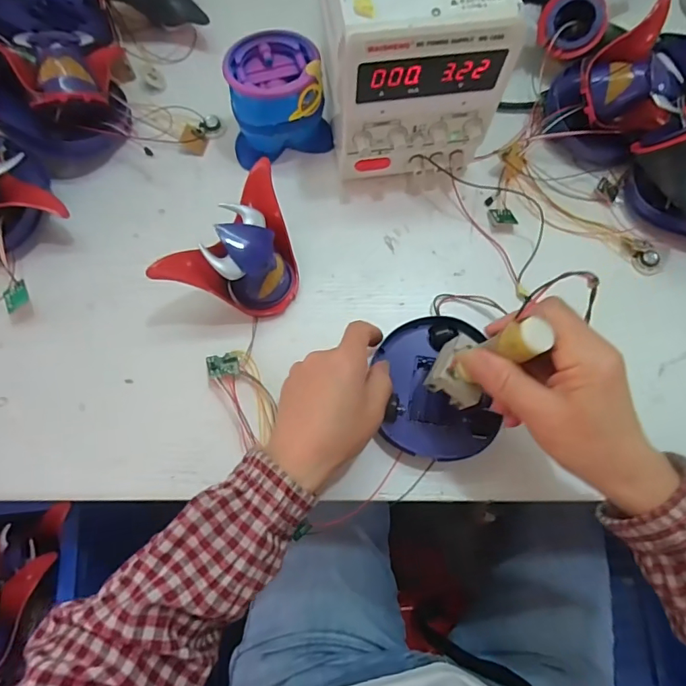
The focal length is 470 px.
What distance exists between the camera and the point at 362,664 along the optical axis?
1.441ft

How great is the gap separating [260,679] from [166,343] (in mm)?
312

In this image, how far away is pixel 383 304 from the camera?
417 mm

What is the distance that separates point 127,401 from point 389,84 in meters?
0.320

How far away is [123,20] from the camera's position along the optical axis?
0.496 m

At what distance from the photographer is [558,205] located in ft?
1.490

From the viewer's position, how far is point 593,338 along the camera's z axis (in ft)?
0.877

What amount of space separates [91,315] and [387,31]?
318 millimetres

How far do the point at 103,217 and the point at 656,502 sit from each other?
0.467m

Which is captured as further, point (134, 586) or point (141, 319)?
point (141, 319)

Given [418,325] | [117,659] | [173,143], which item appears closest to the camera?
[117,659]

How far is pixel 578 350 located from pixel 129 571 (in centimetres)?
28.5

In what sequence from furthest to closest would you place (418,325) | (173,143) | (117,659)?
1. (173,143)
2. (418,325)
3. (117,659)

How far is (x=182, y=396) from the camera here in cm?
38.8

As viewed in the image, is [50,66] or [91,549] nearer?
[50,66]

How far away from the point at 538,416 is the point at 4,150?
47.9 cm

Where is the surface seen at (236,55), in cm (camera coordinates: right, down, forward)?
(-9.0, -24.2, 40.0)

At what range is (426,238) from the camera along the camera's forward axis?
0.441 metres

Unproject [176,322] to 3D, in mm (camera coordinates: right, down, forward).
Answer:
(-143, -18, 407)

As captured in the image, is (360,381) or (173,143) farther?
(173,143)

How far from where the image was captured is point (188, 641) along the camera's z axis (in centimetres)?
27.7

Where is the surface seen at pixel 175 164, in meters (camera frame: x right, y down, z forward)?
(-0.160, -0.171, 0.451)

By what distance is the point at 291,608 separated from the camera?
0.463 metres
